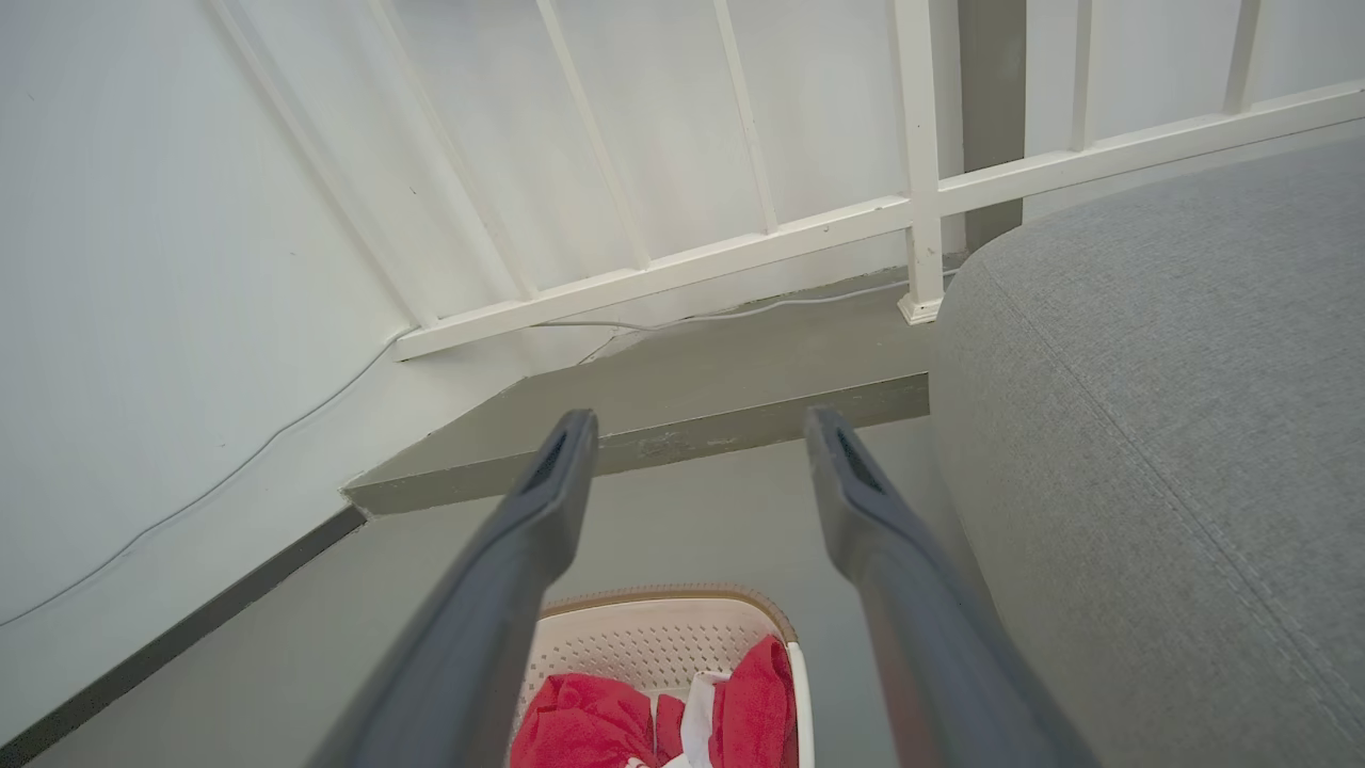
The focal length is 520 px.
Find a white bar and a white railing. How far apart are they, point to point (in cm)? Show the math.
White bar: at (874, 217), depth ≈ 70.0 cm
White railing: at (917, 211), depth ≈ 69.1 cm
Gap in the image plane ≈ 5.4 cm
Depth gap = 70.0 − 69.1 = 0.9 cm
Total distance = √(gap in the image plane² + depth gap²) = √(5.4² + 0.9²) = 5.5 cm
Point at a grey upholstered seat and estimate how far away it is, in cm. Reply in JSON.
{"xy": [1149, 371], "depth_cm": 24.3}
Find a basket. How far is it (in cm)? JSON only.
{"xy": [646, 636], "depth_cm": 48.3}
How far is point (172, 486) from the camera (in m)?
0.749
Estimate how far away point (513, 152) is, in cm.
92.3
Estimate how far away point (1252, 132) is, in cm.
58.5
